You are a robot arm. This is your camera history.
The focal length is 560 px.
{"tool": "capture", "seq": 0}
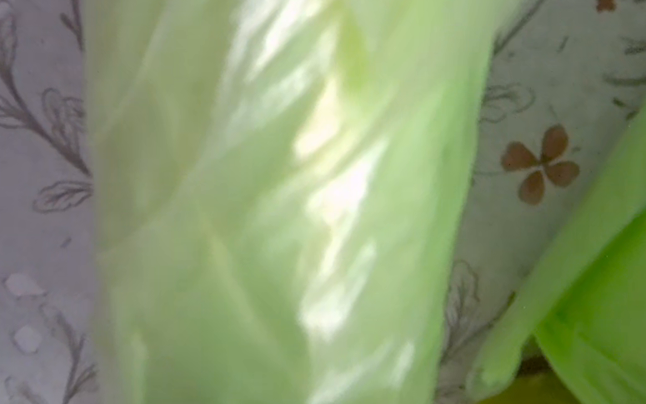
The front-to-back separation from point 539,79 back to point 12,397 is 2.2 cm.
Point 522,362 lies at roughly 12.0 cm from the camera.
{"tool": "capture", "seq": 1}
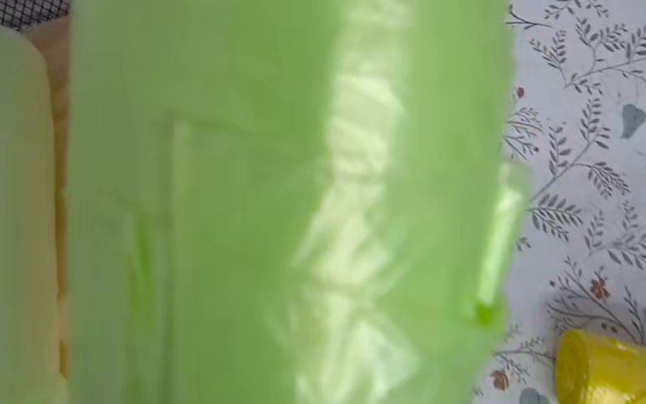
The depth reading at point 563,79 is 45.6 cm.
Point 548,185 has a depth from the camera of 43.3 cm.
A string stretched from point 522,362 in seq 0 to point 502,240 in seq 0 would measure 2.5 cm.
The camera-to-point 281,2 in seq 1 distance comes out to 4.9 cm.
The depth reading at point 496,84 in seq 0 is 9.9 cm.
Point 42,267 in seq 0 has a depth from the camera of 11.0 cm.
